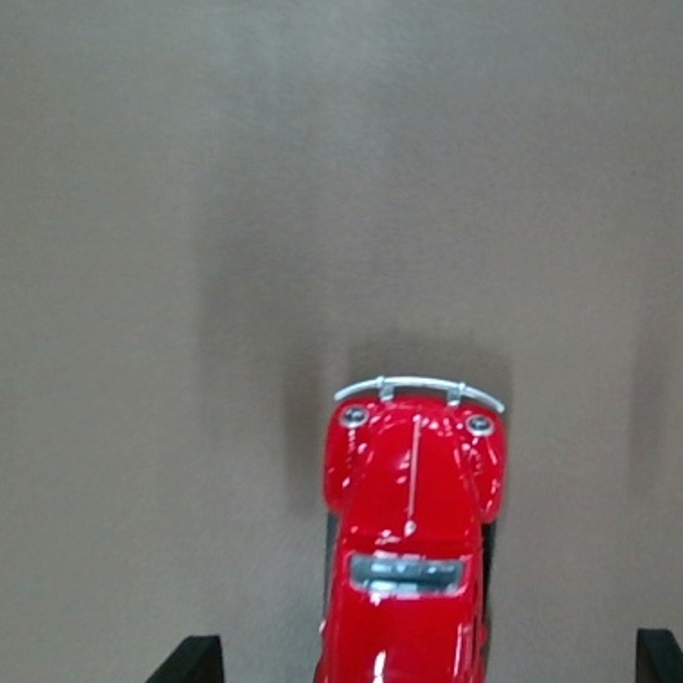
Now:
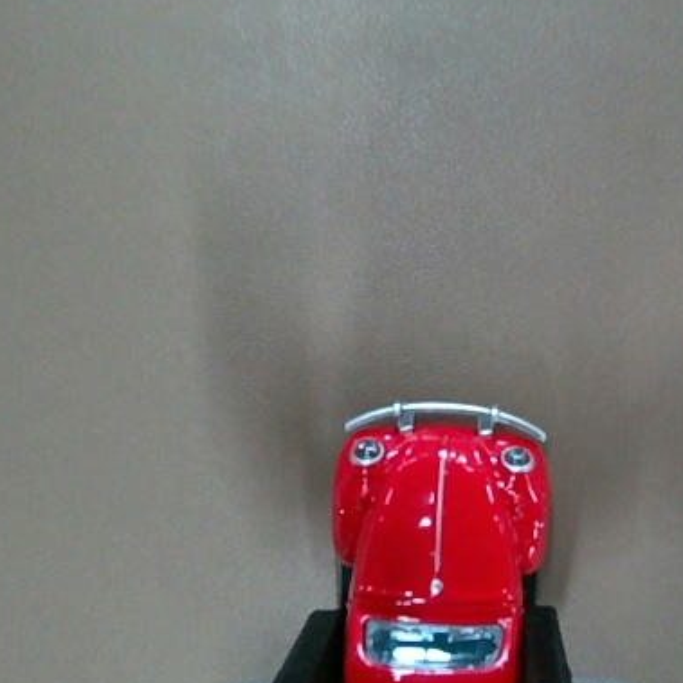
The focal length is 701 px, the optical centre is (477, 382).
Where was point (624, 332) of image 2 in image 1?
[548, 332]
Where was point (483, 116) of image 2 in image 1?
[434, 149]
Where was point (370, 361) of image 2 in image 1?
[334, 352]
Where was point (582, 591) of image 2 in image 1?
[512, 550]
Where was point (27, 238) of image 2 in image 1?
[36, 240]
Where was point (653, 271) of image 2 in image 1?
[573, 281]
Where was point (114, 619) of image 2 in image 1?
[105, 573]
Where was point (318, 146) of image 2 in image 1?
[293, 170]
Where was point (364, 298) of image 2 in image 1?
[330, 299]
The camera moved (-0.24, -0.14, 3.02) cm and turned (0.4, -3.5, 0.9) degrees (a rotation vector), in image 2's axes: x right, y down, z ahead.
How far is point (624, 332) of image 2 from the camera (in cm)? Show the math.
In image 1: (548, 332)
Lens distortion: small
Corrected for the turn = (548, 332) rotated by (-0.4, 3.5, -0.9) degrees = (591, 335)
Parallax in x = 591 - 624 = -33 px
Pixels from centre = 591 - 477 = 114 px
Depth = (focal length * move right - pixels from centre * move ahead) / parallax = (701 * (-0.24) - 114 * 3.02) / (-33) = (-168.24 - 344.28) / (-33) = -512.52 / (-33) = 15.5 cm
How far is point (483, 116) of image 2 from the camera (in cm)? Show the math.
In image 1: (434, 149)
Lens distortion: small
Corrected for the turn = (434, 149) rotated by (-0.4, 3.5, -0.9) degrees = (473, 155)
Parallax in y = 155 - 116 = 39 px
Pixels from centre = 155 - 382 = -227 px
Depth = (focal length * move down - pixels from centre * move ahead) / parallax = (701 * (-0.14) - (-227) * 3.02) / 39 = (-98.14 - (-685.54)) / 39 = 587.4 / 39 = 15.1 cm
